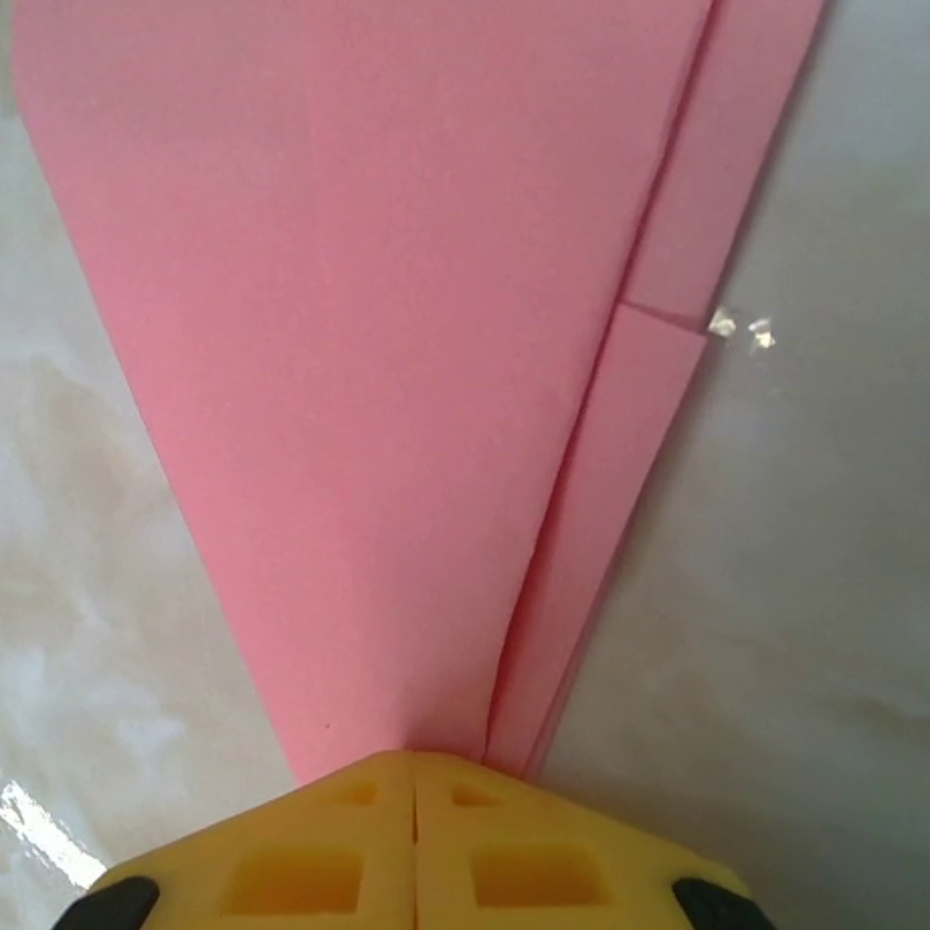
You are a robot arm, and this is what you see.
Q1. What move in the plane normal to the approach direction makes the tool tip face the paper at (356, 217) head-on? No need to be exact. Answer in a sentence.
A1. To face the paper at (356, 217) head-on, the hand should translate 1 cm left and 6 cm up.

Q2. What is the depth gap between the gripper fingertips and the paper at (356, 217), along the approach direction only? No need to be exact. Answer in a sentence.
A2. In the gripper's forward direction, the gap from the tips to the paper at (356, 217) measures 2 cm.

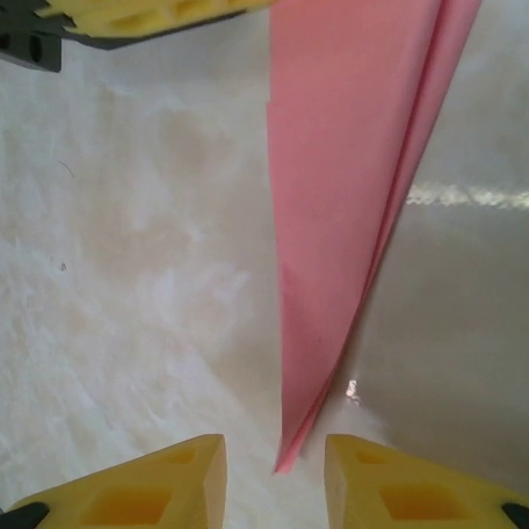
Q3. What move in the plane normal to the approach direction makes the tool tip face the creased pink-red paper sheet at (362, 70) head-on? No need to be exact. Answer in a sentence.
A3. To face the creased pink-red paper sheet at (362, 70) head-on, the hand should translate 2 cm right and 7 cm up.

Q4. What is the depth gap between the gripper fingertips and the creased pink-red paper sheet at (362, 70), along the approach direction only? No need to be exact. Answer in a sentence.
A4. In the gripper's forward direction, the gap from the tips to the creased pink-red paper sheet at (362, 70) measures 3 cm.

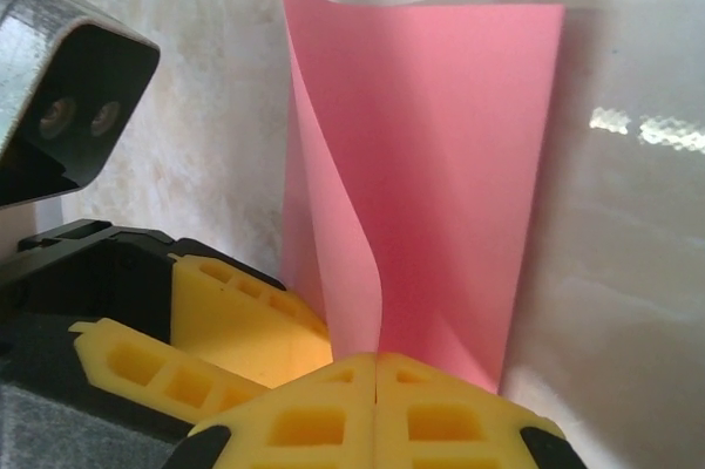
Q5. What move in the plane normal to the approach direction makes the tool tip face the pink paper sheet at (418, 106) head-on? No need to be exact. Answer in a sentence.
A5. To face the pink paper sheet at (418, 106) head-on, the hand should translate 1 cm right and 5 cm up.

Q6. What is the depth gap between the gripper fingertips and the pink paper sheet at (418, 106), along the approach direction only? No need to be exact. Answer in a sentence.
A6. In the gripper's forward direction, the gap from the tips to the pink paper sheet at (418, 106) measures 3 cm.

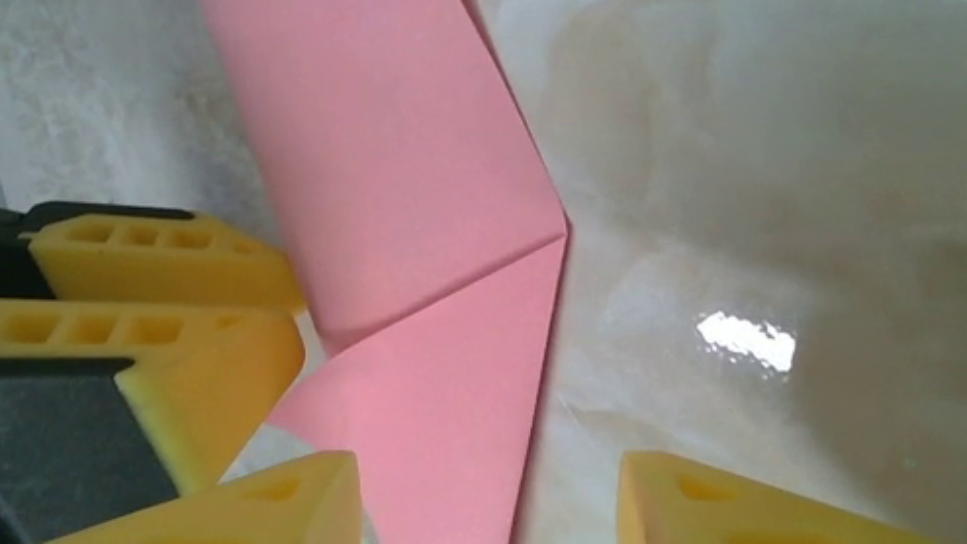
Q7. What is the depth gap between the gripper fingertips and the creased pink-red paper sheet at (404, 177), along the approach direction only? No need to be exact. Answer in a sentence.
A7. In the gripper's forward direction, the gap from the tips to the creased pink-red paper sheet at (404, 177) measures 7 cm.

